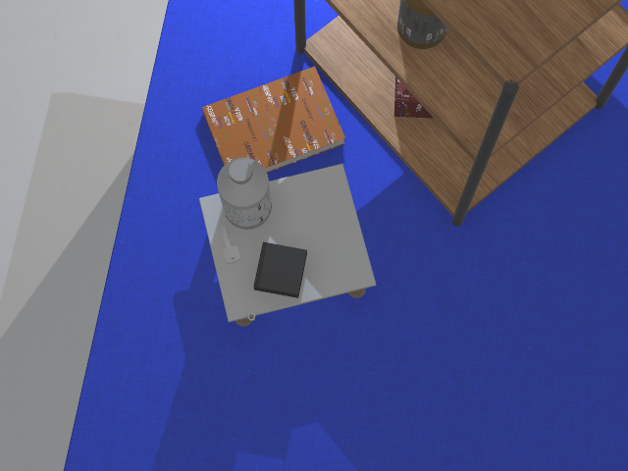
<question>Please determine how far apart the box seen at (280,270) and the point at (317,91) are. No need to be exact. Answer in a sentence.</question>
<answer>As the crow flies, the box seen at (280,270) to the point at (317,91) is 0.3 metres.</answer>
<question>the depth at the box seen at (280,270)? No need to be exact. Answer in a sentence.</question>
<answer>The box seen at (280,270) is at a depth of 1.6 metres.</answer>
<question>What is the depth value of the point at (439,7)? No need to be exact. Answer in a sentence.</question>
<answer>The estimated depth of the point at (439,7) from the camera is 1.3 metres.</answer>
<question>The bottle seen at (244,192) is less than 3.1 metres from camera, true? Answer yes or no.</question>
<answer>yes</answer>
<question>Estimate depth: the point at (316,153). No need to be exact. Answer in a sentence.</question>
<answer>The photo places the point at (316,153) at a depth of 1.8 metres.</answer>
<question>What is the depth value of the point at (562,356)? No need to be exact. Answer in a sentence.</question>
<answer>In camera coordinates, the point at (562,356) has a depth of 1.7 metres.</answer>
